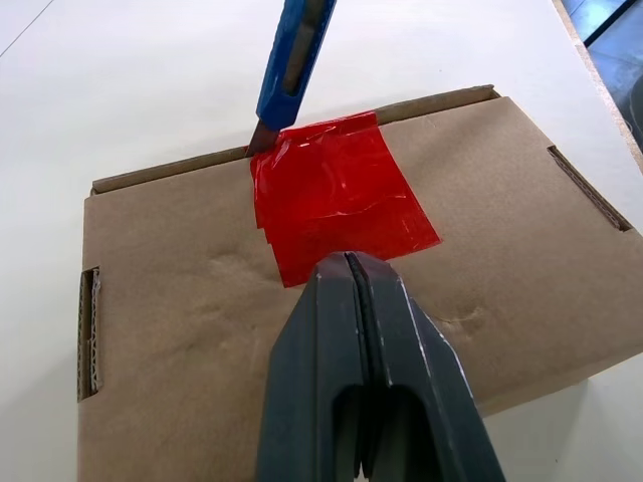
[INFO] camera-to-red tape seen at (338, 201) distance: 0.121 m.
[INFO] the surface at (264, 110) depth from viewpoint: 0.124 m.
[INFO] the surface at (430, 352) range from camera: 0.061 m.
